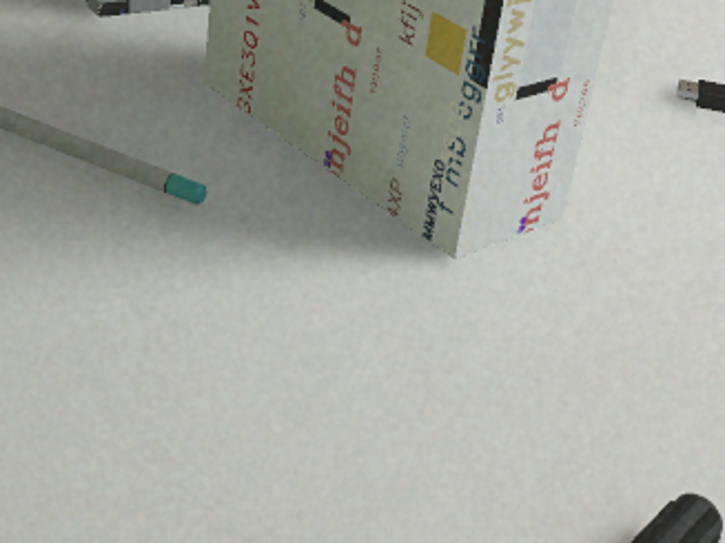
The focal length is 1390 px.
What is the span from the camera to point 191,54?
61.2cm

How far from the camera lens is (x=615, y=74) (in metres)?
0.655

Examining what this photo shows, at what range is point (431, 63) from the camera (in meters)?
0.476

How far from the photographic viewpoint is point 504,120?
47.3cm

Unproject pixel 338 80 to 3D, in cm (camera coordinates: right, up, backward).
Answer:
(-0.9, 7.1, -51.8)

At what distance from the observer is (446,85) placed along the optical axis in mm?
473

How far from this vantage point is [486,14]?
0.449m

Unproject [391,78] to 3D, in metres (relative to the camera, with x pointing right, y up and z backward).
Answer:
(0.010, 0.069, -0.494)

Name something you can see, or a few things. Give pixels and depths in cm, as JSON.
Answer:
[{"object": "plug", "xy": [717, 96], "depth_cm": 63.0}, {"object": "pen", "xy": [63, 140], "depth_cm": 51.9}]

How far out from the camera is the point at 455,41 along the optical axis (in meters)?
0.463

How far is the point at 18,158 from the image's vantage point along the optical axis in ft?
1.695
